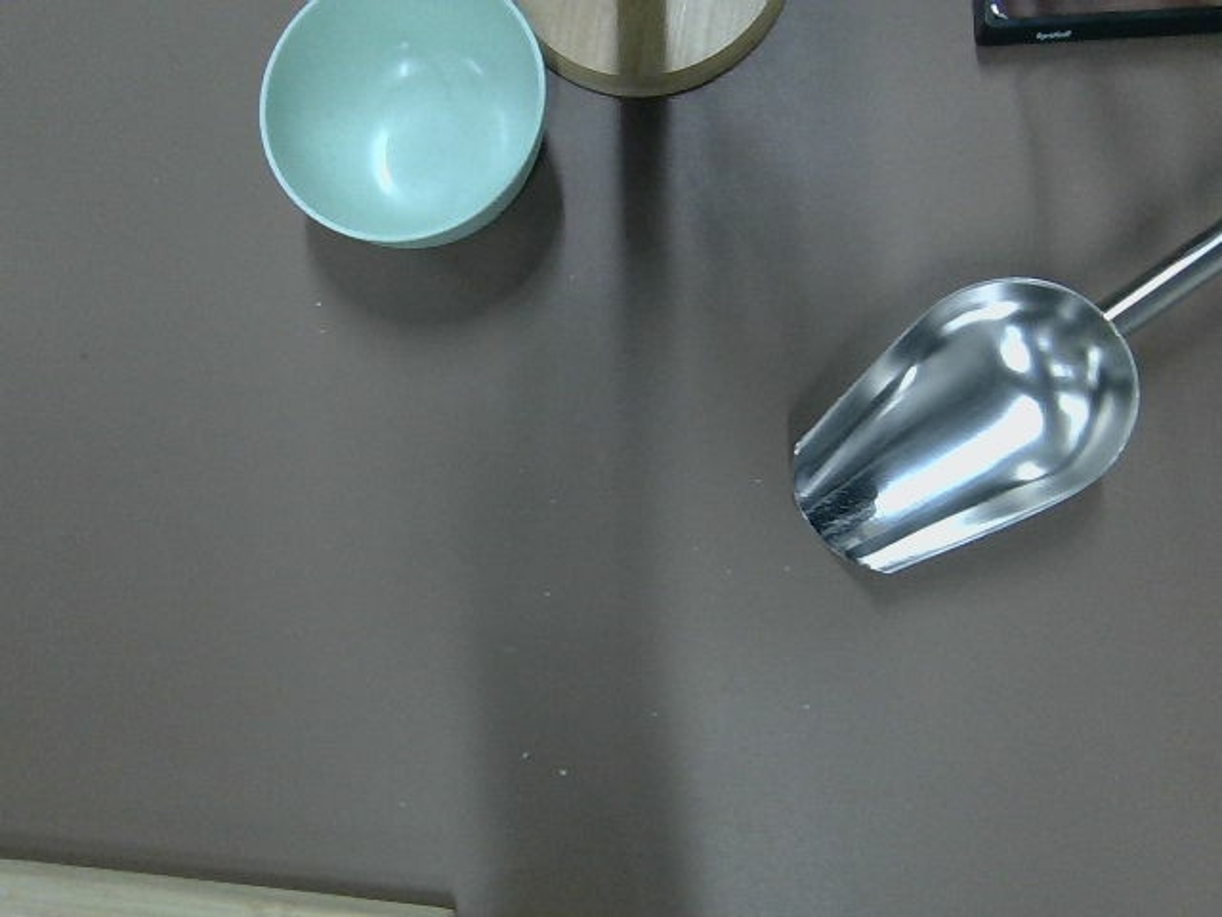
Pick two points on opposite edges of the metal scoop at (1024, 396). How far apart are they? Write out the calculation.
Actual span ≈ 9.9 cm
Edges: (973, 286), (1070, 494)
Span in pixels = √((1070 − 973)² + (494 − 286)²) = 230 px
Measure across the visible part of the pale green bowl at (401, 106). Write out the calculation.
Actual span ≈ 13.1 cm
Edges: (260, 123), (541, 123)
Span in pixels = 541 − 260 = 281 px
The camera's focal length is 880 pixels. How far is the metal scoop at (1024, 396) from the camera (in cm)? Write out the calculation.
Distance = focal length × actual span ÷ span in pixels = 880 × 9.9 ÷ 230 = 37.9 cm
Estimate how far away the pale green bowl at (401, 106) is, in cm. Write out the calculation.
Distance = focal length × actual span ÷ span in pixels = 880 × 13.1 ÷ 281 = 41.0 cm
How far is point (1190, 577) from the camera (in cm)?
39.9
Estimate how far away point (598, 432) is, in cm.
43.6
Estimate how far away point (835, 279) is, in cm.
43.1
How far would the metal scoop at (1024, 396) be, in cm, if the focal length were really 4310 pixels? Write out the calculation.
Distance = focal length × actual span ÷ span in pixels = 4310 × 9.9 ÷ 230 = 185.5 cm
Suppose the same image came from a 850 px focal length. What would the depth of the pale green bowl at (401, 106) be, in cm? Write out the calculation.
Distance = focal length × actual span ÷ span in pixels = 850 × 13.1 ÷ 281 = 39.6 cm
